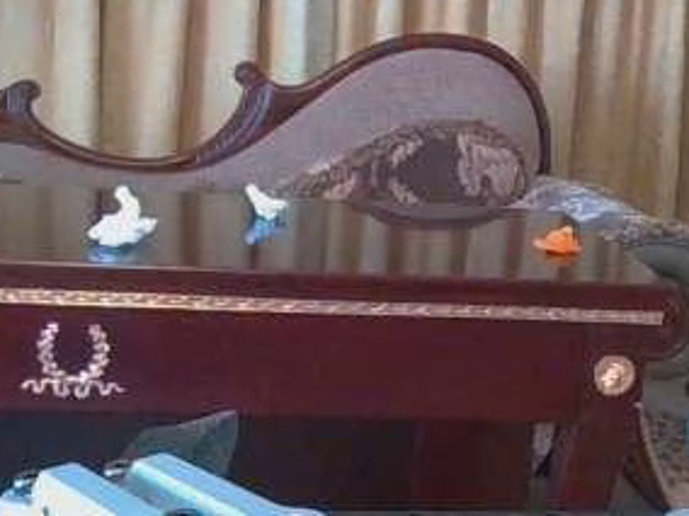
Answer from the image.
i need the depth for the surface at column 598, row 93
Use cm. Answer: 310.3
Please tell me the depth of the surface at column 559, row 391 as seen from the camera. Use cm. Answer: 97.4
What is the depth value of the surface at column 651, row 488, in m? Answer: 1.780
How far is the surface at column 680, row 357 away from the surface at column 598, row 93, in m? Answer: 1.566
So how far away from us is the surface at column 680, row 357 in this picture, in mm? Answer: 1740
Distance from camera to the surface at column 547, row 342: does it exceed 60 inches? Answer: No.
